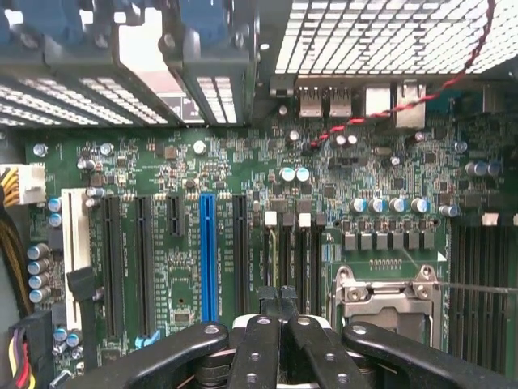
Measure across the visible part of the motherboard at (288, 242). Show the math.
Actual size: about 31.5 cm
Edge pixels: (33, 243), (508, 242)
Apparent size = sqrt((508 - 33)^2 + (243 - 242)^2) = 475 px
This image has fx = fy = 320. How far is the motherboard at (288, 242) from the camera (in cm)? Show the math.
Distance from the camera = focal length * actual size / apparent size = 320 * 31.5 / 475 = 21.2 cm
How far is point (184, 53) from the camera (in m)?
0.10
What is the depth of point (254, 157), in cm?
20.6
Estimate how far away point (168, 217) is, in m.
0.20
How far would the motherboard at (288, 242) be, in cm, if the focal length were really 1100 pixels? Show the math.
Distance from the camera = focal length * actual size / apparent size = 1100 * 31.5 / 475 = 72.9 cm
